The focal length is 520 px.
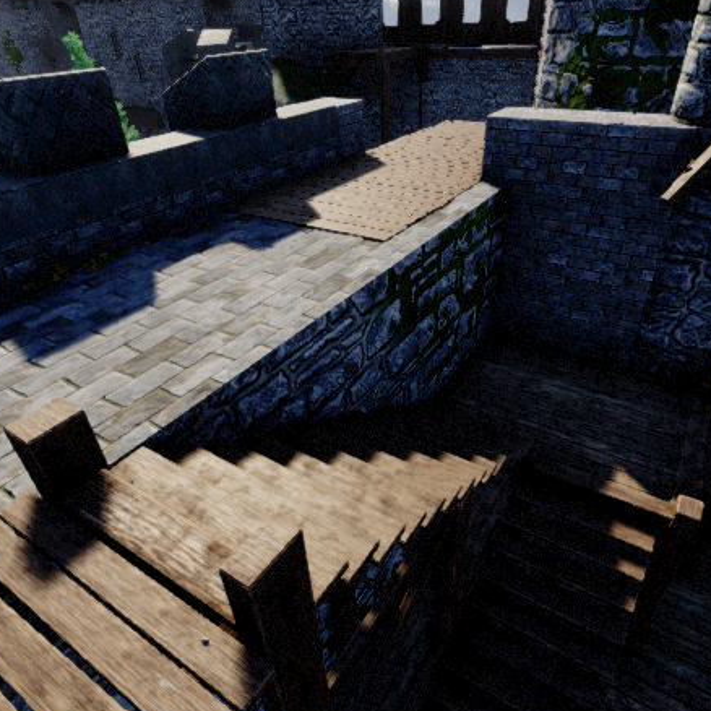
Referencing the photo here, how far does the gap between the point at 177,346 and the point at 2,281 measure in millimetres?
2652

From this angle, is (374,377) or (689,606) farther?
(689,606)

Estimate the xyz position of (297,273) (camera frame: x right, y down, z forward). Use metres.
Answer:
(-0.67, -0.95, 6.13)

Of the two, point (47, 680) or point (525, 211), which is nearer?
point (47, 680)

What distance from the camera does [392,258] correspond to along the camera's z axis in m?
6.36

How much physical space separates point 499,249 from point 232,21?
133ft

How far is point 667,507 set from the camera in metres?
6.41

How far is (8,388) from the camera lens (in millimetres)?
4462

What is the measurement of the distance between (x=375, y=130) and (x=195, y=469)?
942 inches

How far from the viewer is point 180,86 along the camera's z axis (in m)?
8.27

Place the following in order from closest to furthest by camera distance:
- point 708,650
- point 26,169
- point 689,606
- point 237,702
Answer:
point 237,702 < point 26,169 < point 708,650 < point 689,606

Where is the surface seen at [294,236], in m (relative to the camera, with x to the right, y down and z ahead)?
(-0.82, -1.61, 7.14)

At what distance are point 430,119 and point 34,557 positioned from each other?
82.9 feet

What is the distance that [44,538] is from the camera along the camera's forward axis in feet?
9.46

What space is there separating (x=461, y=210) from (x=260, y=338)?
14.2ft

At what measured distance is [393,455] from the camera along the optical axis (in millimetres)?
5116

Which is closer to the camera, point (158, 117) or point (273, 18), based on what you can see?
point (273, 18)

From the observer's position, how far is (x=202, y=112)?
828cm

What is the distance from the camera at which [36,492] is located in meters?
3.41

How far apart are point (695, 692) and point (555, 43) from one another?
13832 millimetres

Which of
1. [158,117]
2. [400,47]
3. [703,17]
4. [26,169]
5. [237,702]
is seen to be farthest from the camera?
[158,117]

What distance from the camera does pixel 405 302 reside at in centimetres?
669

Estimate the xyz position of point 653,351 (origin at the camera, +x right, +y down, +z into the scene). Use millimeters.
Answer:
(5112, -60, 8805)
